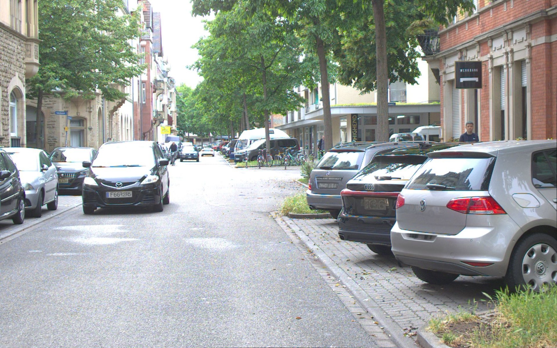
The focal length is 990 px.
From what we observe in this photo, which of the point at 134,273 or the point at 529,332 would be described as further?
the point at 134,273

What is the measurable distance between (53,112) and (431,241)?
5190 centimetres

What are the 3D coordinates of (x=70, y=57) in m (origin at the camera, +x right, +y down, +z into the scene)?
(-10.18, -5.54, 49.19)

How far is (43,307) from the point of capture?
9402mm

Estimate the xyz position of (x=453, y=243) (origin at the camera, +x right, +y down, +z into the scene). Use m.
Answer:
(1.59, 0.66, 8.94)

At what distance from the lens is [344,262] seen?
1270 centimetres

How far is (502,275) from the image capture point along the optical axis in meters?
8.78

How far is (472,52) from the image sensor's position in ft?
104

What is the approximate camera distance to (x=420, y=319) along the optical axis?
8.60 m

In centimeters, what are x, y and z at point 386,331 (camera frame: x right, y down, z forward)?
(91, 132, 822)

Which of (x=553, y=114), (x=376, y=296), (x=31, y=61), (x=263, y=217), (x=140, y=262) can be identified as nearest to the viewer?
(x=376, y=296)

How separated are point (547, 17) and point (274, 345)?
59.0 ft

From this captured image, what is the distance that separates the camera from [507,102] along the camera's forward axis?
27981mm

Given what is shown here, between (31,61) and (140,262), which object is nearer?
(140,262)

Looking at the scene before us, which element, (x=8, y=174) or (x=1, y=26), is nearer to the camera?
(x=8, y=174)

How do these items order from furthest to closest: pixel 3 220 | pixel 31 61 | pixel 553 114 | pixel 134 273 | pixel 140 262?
pixel 31 61 > pixel 553 114 > pixel 3 220 > pixel 140 262 > pixel 134 273

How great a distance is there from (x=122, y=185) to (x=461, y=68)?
15.2 m

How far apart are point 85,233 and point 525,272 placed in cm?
992

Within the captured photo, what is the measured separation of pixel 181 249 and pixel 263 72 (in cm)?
5116

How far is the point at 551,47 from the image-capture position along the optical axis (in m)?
23.8

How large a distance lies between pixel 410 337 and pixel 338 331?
0.66 metres

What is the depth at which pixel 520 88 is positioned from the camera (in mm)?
26130

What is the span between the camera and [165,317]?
8.76m
